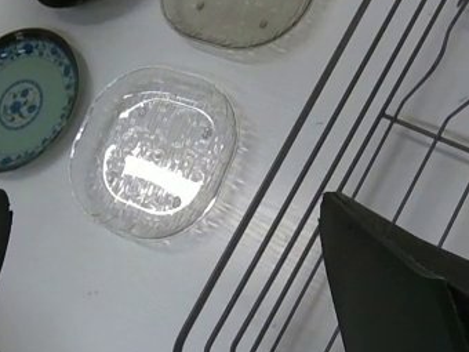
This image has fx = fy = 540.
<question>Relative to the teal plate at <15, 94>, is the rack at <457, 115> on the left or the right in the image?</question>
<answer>right</answer>
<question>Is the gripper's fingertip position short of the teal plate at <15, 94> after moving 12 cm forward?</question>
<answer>yes</answer>
